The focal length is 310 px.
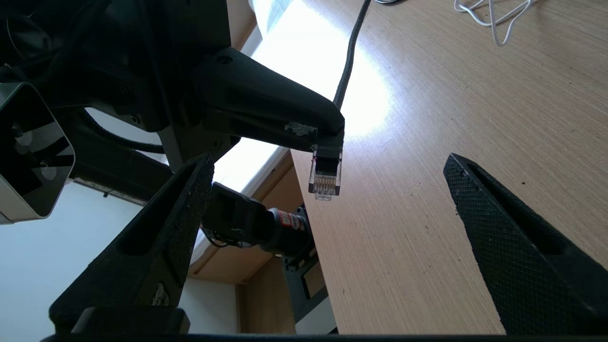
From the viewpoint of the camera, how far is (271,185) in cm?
135.8

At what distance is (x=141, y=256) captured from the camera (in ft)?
0.235

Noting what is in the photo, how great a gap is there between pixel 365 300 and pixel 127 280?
338mm

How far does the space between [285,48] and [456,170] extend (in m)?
0.837

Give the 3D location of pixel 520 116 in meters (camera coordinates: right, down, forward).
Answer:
(0.205, -0.053, 0.289)

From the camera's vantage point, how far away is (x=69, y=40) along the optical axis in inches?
5.33

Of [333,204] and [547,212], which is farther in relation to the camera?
[333,204]

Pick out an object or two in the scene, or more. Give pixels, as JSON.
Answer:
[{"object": "black ethernet cable", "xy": [349, 62]}]

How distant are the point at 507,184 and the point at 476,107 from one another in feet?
0.314

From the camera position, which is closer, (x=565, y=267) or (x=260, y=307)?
(x=565, y=267)

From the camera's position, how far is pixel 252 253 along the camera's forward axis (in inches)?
68.13

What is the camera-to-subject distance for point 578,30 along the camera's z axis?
273 millimetres

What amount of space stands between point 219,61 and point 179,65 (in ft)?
0.062

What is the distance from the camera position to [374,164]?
0.428m

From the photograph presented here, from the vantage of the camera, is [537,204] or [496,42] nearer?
[537,204]

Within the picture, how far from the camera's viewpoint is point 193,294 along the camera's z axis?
1.705 meters

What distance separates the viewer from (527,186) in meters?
0.265

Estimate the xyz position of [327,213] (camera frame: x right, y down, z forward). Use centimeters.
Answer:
(3.5, 6.3, 46.7)
